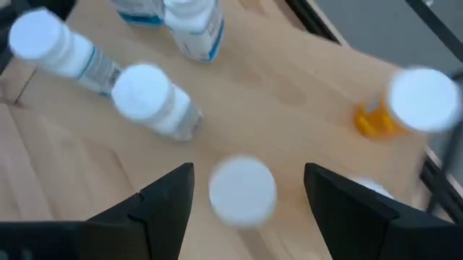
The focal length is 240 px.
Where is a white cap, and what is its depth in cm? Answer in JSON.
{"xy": [241, 183], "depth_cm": 15.5}
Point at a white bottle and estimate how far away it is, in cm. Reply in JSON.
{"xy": [45, 43], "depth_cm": 16.7}
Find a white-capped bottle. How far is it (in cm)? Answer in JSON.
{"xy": [193, 16], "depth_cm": 18.1}
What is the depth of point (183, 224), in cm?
8.8
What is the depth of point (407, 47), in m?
1.24
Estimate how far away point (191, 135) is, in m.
0.23
